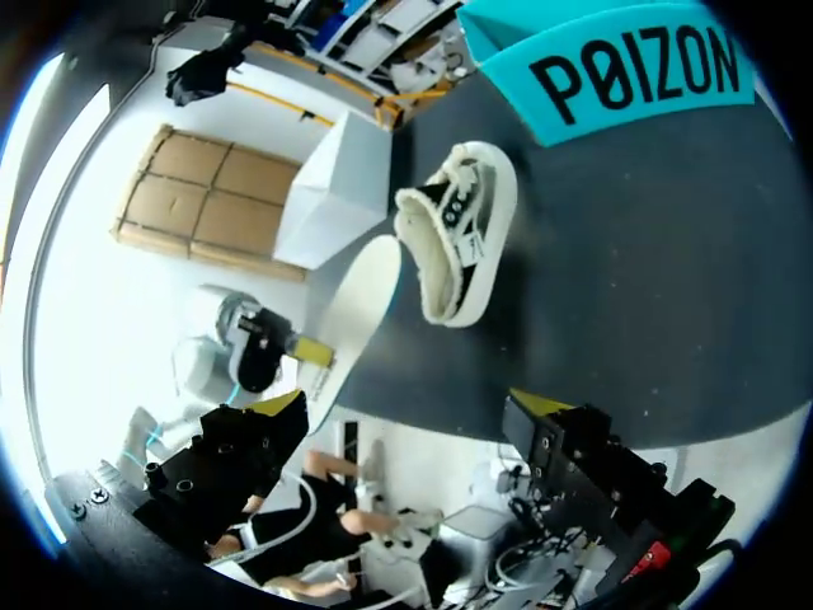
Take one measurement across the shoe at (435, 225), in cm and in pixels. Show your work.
Physical span ≈ 14.1 cm
Endpoints: (396, 215), (504, 245)
Span in pixels = √((504 − 396)² + (245 − 215)²) = 112 px
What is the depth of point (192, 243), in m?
1.09
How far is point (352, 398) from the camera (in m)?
0.51
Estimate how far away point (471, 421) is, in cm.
30.0
